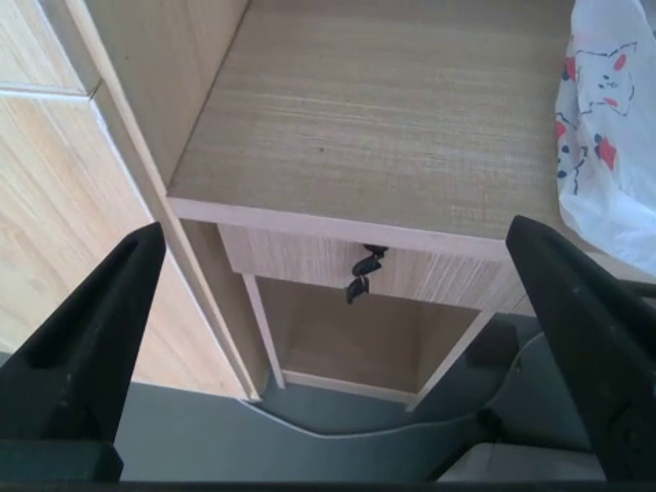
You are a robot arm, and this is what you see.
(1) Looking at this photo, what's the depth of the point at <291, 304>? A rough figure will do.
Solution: That's 83 centimeters.
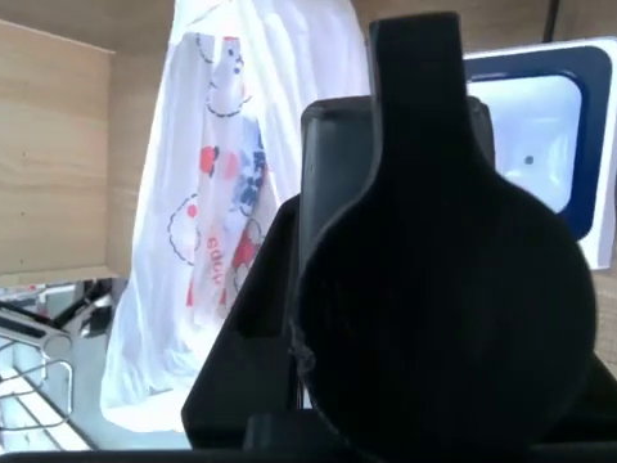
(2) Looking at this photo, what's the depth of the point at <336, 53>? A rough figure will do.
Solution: That's 32 centimeters.
